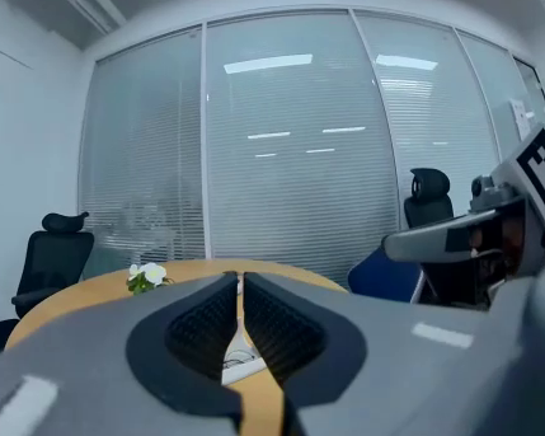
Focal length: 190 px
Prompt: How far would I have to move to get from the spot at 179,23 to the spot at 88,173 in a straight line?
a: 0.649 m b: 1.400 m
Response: b

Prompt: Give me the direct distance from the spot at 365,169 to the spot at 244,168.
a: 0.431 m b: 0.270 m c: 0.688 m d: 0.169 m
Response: c

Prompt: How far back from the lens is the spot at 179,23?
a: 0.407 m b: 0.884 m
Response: b

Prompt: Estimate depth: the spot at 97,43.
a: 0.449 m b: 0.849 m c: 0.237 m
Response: b

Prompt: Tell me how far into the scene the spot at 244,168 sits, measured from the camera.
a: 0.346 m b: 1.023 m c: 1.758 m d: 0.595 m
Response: b

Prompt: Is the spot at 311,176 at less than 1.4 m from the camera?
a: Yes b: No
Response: a

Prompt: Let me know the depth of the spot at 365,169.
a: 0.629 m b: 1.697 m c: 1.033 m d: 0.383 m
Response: c

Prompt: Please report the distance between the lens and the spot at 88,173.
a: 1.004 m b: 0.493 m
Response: a

